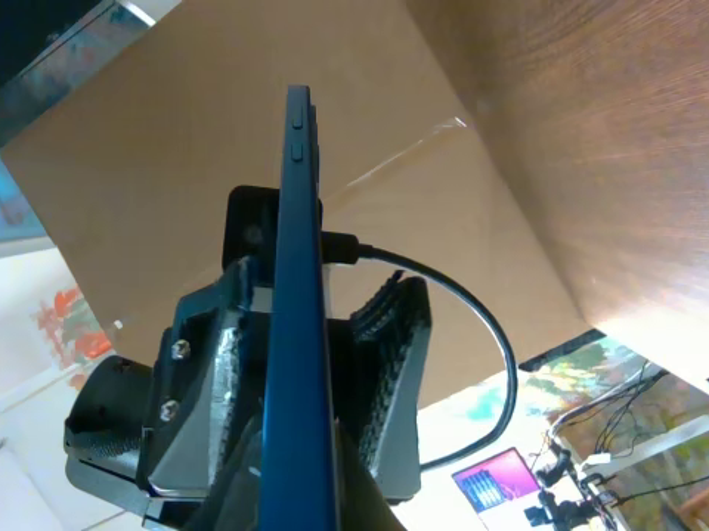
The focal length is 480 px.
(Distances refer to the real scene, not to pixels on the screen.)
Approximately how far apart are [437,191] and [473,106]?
0.448 feet

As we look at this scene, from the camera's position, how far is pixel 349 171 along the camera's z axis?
2.616 feet

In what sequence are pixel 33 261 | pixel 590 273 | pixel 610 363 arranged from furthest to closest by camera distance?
pixel 33 261
pixel 610 363
pixel 590 273

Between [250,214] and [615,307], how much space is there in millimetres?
572

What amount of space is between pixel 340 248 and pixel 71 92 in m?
0.853

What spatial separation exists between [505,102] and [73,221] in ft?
2.583

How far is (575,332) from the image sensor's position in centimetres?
79.9

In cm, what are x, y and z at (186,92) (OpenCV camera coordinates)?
(-29.1, -30.1, 80.5)

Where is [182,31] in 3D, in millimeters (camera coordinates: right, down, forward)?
(-294, -400, 790)

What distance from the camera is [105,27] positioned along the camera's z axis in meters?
0.846

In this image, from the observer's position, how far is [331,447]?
65 mm

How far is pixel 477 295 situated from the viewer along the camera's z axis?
806 mm

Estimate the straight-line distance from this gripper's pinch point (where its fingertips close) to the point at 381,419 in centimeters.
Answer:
5.6

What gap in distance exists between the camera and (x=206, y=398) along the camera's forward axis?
0.442 ft

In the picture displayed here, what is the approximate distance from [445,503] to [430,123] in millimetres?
2100

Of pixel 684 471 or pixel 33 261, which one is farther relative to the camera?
pixel 33 261

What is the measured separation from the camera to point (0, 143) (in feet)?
3.058

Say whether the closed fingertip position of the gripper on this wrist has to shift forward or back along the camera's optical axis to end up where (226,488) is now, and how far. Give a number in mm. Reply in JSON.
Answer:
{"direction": "back", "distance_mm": 31}

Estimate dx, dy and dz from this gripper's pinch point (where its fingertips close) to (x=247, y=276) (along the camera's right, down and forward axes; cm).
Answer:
(-1.8, -3.2, 2.5)

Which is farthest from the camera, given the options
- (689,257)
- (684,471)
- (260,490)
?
(684,471)

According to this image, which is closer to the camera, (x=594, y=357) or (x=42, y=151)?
(x=42, y=151)

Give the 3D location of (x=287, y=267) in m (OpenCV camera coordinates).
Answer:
(-0.013, 0.000, 0.093)

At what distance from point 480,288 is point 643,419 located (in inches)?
73.15

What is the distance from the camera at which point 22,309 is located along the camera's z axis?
2.887 m

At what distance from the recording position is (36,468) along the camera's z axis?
282.3cm

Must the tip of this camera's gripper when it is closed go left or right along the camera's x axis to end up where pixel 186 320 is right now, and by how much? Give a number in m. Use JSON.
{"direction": "left", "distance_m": 0.052}
